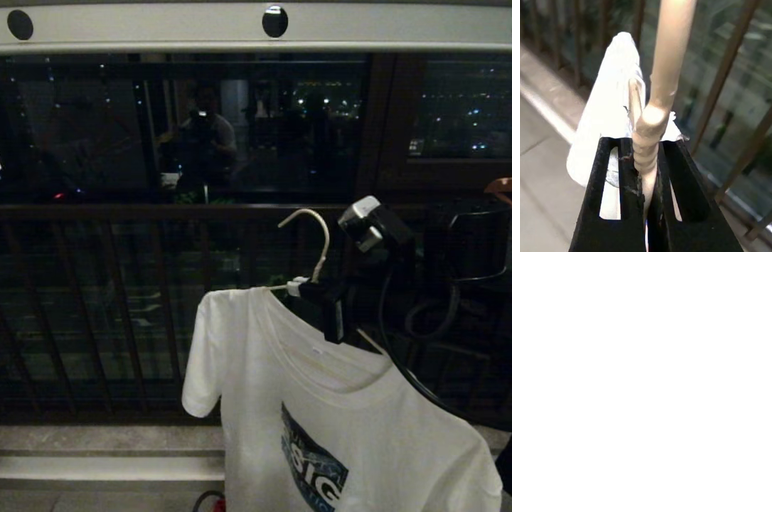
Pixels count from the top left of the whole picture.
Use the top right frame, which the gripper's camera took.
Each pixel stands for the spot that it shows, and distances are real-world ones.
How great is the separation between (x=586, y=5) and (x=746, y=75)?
54.7 centimetres

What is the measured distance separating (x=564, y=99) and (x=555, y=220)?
0.469 m

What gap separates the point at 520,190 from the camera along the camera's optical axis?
1341 millimetres

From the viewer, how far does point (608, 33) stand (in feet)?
3.281

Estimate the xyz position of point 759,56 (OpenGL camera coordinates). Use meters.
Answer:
(0.215, 0.133, -0.684)

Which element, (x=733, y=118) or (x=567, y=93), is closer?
(x=733, y=118)

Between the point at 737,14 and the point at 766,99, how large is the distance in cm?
18.2

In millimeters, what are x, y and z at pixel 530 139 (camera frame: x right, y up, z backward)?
(-528, -61, -1491)

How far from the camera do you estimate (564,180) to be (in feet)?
4.490

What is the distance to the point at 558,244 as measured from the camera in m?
1.221

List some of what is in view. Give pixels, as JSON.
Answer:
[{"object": "hanger", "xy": [673, 29]}]

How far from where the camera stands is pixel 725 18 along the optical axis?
0.688 m

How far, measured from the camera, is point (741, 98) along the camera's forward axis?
0.774 m

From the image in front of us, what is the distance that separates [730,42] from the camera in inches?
27.70

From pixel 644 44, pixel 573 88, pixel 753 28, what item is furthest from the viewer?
pixel 573 88

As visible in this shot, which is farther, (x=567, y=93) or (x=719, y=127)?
(x=567, y=93)

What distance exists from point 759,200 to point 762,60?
0.401 metres

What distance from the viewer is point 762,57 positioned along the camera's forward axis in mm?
680
